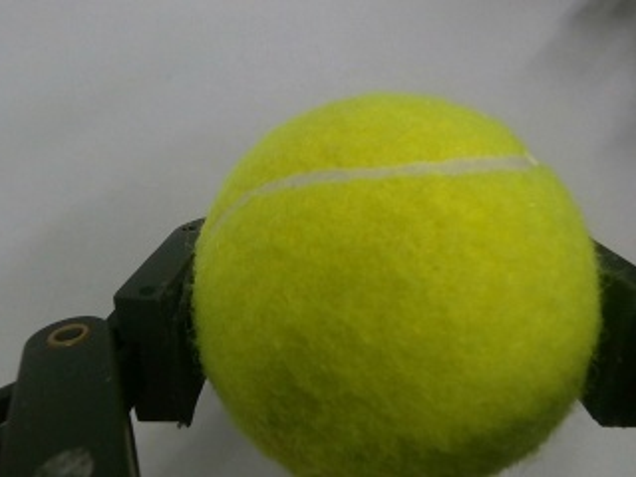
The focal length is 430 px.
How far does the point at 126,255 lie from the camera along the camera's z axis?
0.494 ft

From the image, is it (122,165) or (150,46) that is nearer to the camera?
(122,165)

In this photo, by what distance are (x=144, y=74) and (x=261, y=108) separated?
4.9 centimetres

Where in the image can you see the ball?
(396, 289)

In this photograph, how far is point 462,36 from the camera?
0.226 metres

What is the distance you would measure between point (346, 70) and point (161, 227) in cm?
11.1

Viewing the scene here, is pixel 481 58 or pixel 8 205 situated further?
pixel 481 58

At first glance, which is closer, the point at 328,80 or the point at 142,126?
the point at 142,126

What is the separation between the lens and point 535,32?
9.47 inches

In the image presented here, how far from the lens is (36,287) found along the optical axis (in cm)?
14.1

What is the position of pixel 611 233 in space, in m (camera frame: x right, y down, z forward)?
(0.138, -0.002, 0.199)

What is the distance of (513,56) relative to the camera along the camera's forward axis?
0.229m

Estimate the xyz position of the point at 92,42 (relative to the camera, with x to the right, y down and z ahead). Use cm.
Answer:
(-9.3, -8.0, 17.8)

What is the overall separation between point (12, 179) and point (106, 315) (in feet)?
0.196

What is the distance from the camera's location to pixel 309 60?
0.650 feet

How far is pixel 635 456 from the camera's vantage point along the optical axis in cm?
16.3

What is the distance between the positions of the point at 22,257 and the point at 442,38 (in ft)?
0.694

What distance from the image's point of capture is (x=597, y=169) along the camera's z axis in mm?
212
